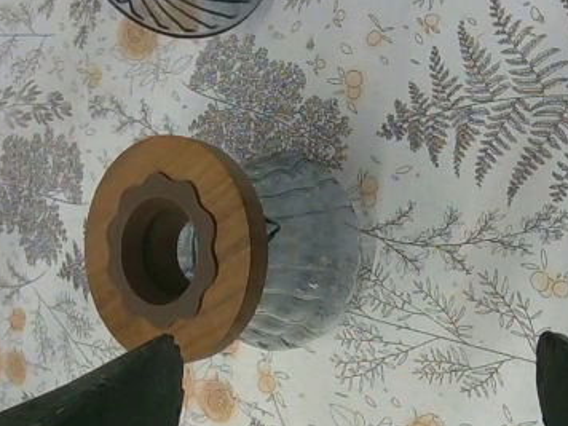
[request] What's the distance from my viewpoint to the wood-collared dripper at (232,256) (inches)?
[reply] 10.0
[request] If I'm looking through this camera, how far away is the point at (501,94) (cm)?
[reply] 30.0
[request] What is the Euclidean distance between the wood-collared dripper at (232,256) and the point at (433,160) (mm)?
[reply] 125
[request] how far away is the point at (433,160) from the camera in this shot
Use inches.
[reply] 12.6
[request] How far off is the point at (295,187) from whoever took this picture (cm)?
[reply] 31.6
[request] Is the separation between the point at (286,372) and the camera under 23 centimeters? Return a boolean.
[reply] false
